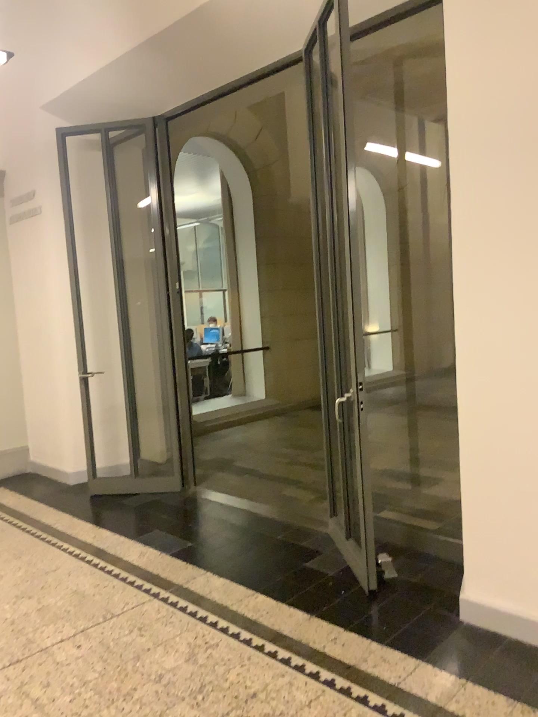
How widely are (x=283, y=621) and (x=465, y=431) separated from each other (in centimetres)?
125

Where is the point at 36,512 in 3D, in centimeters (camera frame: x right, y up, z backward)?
(-178, -125, -459)

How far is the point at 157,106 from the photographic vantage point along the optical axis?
480 cm

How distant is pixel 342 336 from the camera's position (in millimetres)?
3064

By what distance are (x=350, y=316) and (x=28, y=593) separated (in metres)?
2.33

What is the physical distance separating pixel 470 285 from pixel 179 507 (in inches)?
115

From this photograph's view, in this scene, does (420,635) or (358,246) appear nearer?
(420,635)

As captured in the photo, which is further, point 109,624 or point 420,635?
point 109,624

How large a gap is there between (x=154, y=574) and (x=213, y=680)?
1097 millimetres

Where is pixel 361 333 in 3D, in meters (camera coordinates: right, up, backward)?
(0.48, 0.09, -3.08)

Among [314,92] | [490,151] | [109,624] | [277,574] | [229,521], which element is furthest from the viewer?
[229,521]

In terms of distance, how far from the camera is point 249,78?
416 centimetres

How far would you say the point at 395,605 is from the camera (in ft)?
9.65

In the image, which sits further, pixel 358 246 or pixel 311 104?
pixel 311 104

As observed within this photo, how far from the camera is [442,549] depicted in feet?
11.5

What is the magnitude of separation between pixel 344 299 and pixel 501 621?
5.39 feet

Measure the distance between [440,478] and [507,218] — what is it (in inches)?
110

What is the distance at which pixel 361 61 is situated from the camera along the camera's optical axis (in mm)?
3975

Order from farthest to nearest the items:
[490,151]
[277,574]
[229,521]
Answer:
[229,521] > [277,574] > [490,151]

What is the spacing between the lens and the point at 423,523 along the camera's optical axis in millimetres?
3916

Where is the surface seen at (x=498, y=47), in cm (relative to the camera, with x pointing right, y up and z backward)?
(95, 125, -246)

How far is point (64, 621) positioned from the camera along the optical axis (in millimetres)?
2969

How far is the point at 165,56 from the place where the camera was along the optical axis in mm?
4266
